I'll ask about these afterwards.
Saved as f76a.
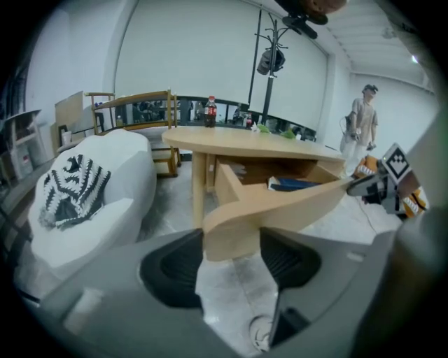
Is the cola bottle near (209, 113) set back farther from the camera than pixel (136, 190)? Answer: yep
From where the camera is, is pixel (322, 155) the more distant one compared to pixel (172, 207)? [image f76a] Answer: nope
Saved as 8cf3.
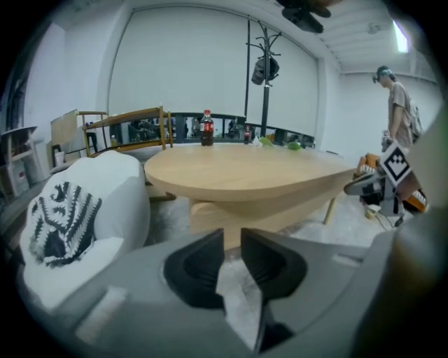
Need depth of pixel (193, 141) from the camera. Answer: 132.6 centimetres
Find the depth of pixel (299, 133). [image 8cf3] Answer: 175.0 centimetres
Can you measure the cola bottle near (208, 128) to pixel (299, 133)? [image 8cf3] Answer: 205.6 centimetres
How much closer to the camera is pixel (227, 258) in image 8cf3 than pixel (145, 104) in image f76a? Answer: 66.1 centimetres
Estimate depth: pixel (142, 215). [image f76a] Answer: 36.3 centimetres
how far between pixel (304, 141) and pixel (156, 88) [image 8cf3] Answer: 258.8 centimetres
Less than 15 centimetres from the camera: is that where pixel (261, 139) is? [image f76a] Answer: nope
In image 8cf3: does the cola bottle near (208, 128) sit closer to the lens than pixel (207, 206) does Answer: nope
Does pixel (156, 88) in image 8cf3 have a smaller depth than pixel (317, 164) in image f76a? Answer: nope
